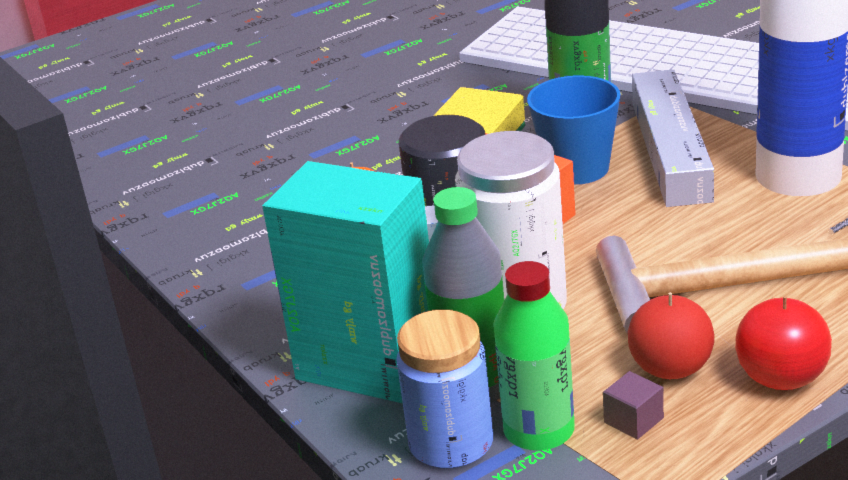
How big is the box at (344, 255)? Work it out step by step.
True span ≈ 17.3 cm
Endpoints: (343, 389), (346, 167)
Apparent span = √((346 − 343)² + (389 − 167)²) = 222 px
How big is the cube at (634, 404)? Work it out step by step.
True span ≈ 4.8 cm
Endpoints: (604, 390), (661, 418)
Apparent span = √((661 − 604)² + (418 − 390)²) = 64 px
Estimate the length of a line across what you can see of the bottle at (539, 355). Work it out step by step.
True span ≈ 5.1 cm
Endpoints: (497, 358), (570, 353)
Apparent span = √((570 − 497)² + (358 − 353)²) = 73 px
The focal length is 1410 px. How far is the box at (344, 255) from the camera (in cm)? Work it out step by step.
Distance from the camera = focal length × true span / apparent span = 1410 × 17.3 / 222 = 109.9 cm
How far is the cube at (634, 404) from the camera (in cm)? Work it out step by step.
Distance from the camera = focal length × true span / apparent span = 1410 × 4.8 / 64 = 105.8 cm
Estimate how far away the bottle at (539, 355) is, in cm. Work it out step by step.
Distance from the camera = focal length × true span / apparent span = 1410 × 5.1 / 73 = 98.5 cm
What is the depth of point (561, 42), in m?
1.325
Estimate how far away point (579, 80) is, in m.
1.331
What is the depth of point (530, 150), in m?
1.082
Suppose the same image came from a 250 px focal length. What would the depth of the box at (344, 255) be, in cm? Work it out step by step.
Distance from the camera = focal length × true span / apparent span = 250 × 17.3 / 222 = 19.5 cm
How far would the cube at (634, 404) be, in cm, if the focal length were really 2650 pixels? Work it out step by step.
Distance from the camera = focal length × true span / apparent span = 2650 × 4.8 / 64 = 198.8 cm
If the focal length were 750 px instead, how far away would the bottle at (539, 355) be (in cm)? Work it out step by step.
Distance from the camera = focal length × true span / apparent span = 750 × 5.1 / 73 = 52.4 cm
